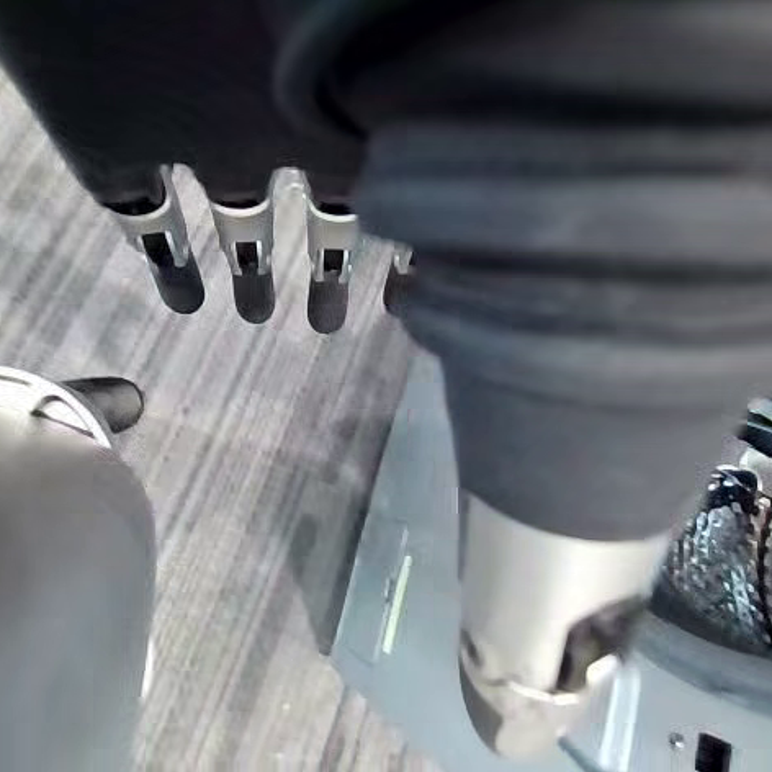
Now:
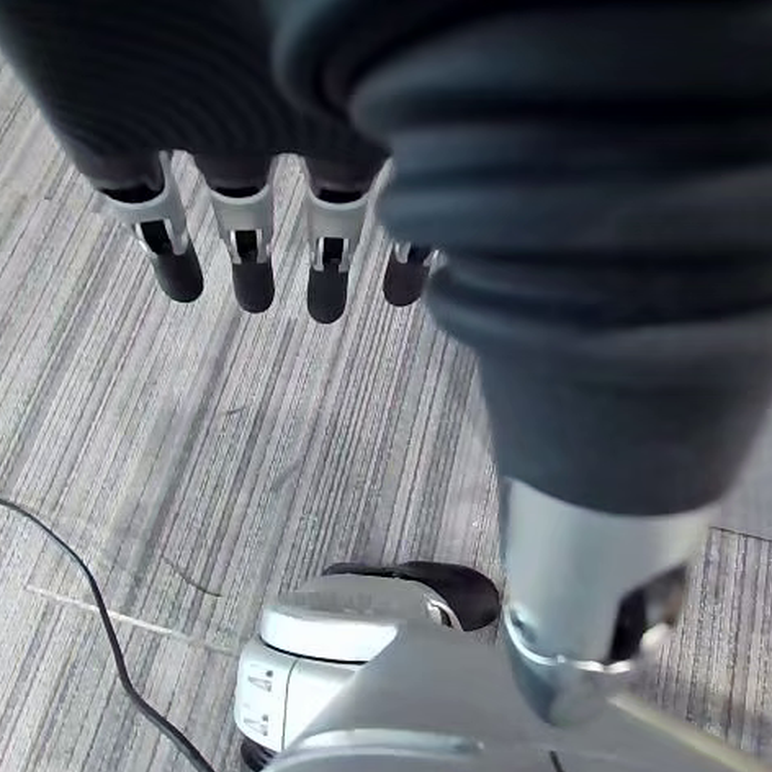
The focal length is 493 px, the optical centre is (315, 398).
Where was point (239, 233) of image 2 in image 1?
on the gripper
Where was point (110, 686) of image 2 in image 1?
out of view
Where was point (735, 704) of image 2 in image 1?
out of view
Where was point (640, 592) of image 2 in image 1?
on the gripper
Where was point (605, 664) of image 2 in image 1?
on the gripper
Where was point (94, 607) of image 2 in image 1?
out of view
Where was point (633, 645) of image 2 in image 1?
on the gripper
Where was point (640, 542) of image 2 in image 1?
on the gripper
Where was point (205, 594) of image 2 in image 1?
out of view
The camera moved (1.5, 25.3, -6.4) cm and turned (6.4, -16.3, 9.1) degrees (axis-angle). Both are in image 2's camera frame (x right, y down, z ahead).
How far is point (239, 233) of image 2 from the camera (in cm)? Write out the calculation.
Same point in image 1: it moves with the camera, so can't triangulate
Estimated depth ~ 13.7 cm
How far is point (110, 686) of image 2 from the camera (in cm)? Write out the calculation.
Same point in image 1: out of view, so can't triangulate
Estimated depth ~ 52.3 cm
